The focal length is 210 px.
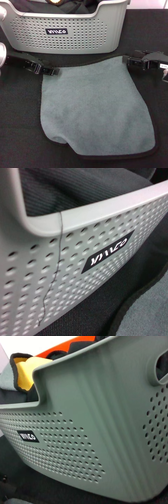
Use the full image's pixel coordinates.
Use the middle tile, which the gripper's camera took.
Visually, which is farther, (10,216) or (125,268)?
(125,268)

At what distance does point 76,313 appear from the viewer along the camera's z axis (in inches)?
9.75

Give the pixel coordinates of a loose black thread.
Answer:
(57, 269)

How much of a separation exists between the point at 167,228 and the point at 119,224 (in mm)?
328

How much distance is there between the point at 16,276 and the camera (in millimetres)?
103

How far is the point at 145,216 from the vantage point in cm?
18.1

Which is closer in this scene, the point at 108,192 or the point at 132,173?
the point at 108,192

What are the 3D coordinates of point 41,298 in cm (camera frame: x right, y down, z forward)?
(-2.9, 3.2, 14.4)

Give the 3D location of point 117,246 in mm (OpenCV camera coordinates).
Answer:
(28, -4, 182)

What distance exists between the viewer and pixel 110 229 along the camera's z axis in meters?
0.139

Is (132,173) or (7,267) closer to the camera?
(7,267)

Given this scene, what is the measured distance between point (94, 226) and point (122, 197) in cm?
2.1

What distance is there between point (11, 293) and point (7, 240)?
0.136 ft

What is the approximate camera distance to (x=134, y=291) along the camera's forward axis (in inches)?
11.84

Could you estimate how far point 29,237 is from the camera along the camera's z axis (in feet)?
0.286

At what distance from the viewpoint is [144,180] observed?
0.150 meters

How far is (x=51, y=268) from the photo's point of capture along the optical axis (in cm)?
12.1

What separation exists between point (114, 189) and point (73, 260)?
0.157 feet
